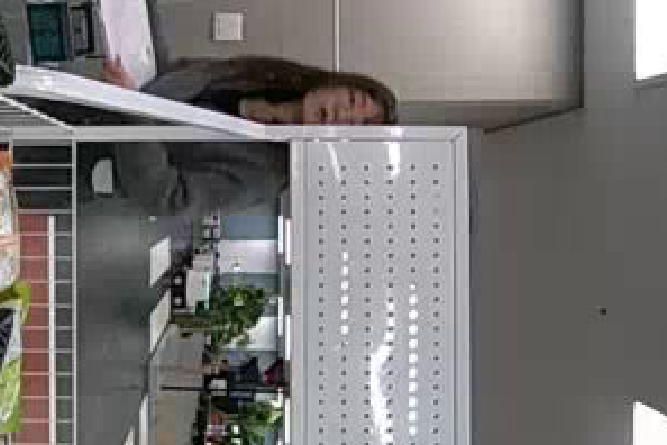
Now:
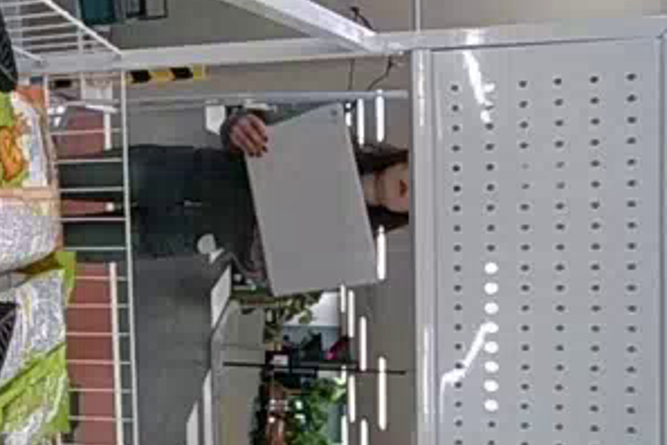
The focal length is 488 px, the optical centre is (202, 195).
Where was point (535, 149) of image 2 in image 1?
[374, 215]
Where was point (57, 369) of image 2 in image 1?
[14, 379]
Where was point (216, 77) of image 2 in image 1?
hidden
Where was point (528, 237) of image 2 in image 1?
[370, 277]
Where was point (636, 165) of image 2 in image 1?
[439, 228]
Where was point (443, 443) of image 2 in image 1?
[310, 432]
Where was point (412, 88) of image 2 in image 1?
[291, 167]
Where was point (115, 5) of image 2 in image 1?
[65, 43]
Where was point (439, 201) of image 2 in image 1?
[308, 250]
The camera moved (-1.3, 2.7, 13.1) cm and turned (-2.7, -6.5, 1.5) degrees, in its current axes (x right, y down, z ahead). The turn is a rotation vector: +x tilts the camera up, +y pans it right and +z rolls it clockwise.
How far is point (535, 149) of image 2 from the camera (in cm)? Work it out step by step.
Match in image 1: (374, 215)
Lens distortion: small
With the camera's turn undone = (374, 215) rotated by (2.7, 6.5, -1.5) degrees = (439, 187)
Parallax in x = 439 − 535 = -96 px
Pixels from centre = 439 − 202 = 237 px
Depth = (focal length × move right − pixels from centre × move ahead) / parallax = (488 × (-1.3) − 237 × 13.1) / (-96) = (-634.4 − 3104.7) / (-96) = -3739.1 / (-96) = 38.9 cm
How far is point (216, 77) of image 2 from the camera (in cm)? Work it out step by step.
Match in image 1: hidden, so can't triangulate
Depth by eye ≈ 213.2 cm
